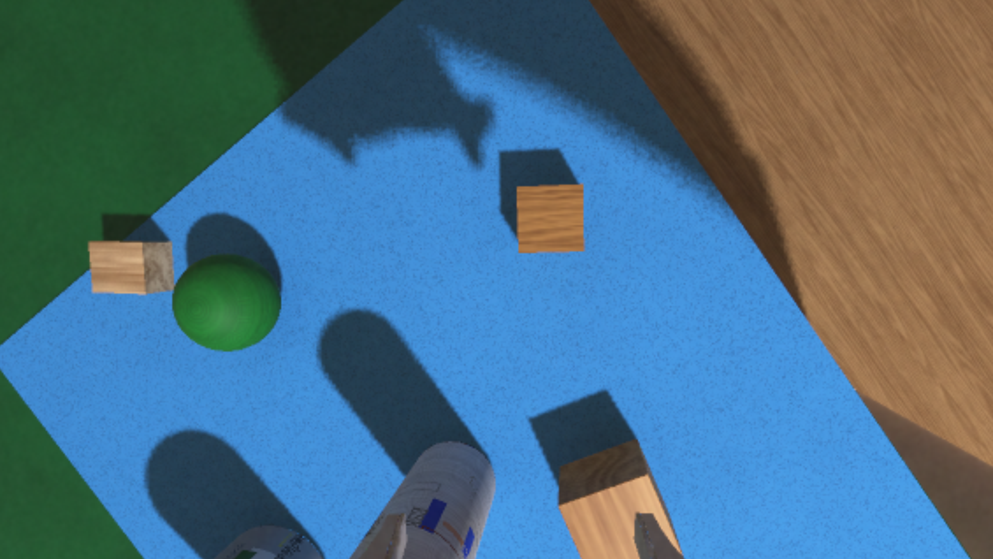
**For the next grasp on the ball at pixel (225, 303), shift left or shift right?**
left

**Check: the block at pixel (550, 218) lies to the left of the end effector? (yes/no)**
No

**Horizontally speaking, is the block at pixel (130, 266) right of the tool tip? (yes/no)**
No

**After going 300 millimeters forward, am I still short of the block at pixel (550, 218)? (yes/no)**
No

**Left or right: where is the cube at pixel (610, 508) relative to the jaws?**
right

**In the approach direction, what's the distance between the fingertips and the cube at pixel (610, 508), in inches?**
4.7

